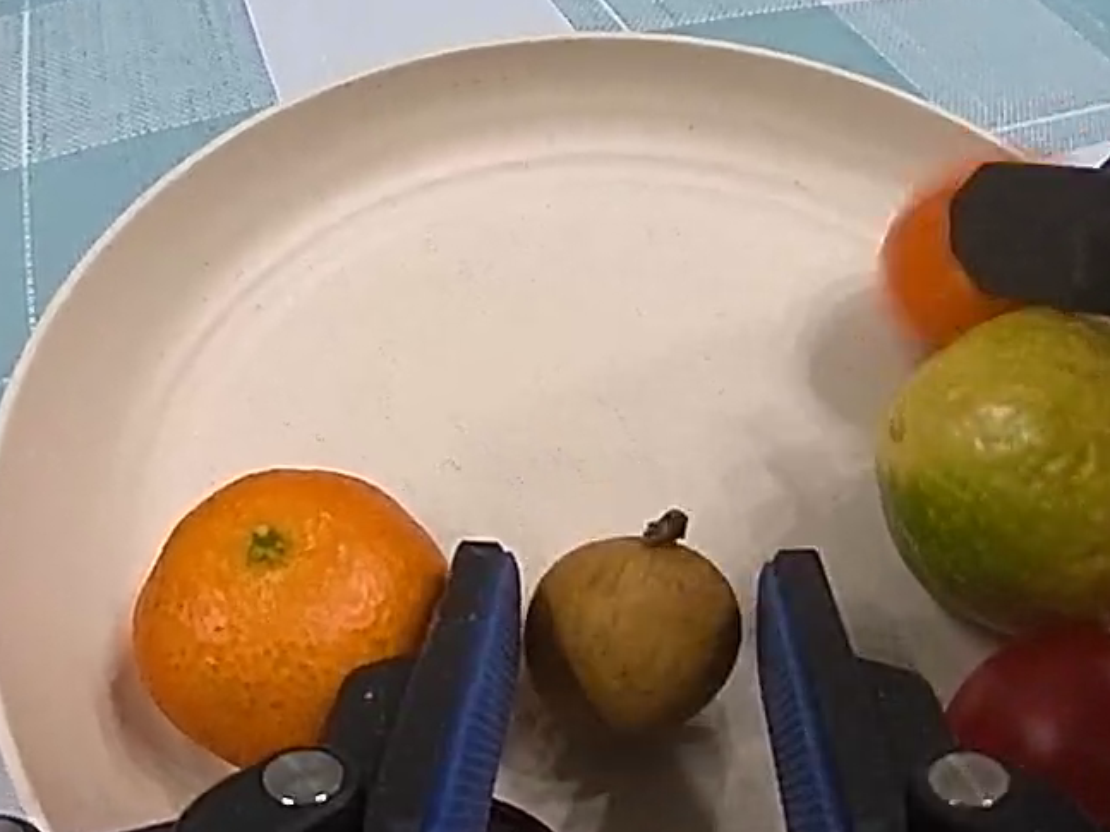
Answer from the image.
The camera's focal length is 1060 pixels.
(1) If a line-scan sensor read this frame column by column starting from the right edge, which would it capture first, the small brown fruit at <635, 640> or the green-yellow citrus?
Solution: the green-yellow citrus
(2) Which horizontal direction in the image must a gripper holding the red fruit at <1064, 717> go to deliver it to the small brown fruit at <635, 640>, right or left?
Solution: left
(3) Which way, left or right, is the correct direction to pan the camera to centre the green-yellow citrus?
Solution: right
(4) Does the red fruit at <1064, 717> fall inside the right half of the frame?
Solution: yes
